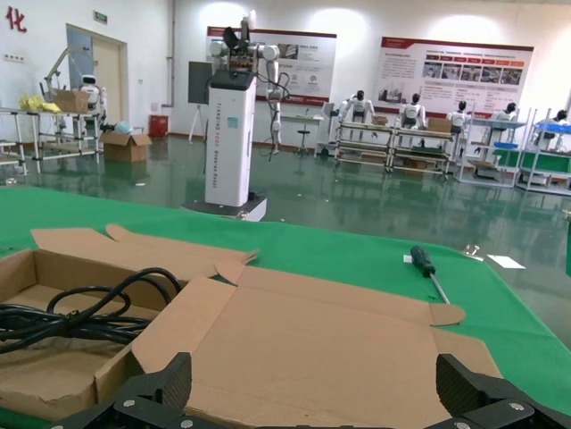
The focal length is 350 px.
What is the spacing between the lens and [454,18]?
5864mm

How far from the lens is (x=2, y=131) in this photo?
13.635 ft

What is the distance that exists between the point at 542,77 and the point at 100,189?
694.2 cm

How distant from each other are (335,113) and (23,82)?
4.739 m

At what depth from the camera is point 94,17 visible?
5.361m

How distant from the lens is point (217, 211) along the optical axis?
8.172 ft

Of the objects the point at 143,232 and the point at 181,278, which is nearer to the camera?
the point at 181,278

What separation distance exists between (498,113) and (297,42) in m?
3.704

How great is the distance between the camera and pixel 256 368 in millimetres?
307

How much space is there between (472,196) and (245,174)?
3.750m

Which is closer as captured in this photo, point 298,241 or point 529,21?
point 298,241

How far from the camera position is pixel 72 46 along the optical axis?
5.176 metres

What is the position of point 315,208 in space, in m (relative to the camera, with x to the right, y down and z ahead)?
(0.300, -0.085, 3.766)

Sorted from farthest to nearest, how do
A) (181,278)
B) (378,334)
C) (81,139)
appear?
(81,139), (181,278), (378,334)

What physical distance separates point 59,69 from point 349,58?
15.274 ft

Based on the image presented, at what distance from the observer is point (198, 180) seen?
4393 millimetres

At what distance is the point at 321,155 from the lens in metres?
6.617

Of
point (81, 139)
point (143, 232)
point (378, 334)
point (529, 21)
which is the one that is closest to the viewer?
point (378, 334)

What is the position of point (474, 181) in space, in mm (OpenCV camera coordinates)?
(3168, -590, 5894)

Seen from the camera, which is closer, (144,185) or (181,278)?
(181,278)

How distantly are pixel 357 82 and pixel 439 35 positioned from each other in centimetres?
155.6

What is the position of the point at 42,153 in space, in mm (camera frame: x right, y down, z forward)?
(-3197, -826, 4510)

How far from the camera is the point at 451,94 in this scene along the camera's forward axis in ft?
20.008
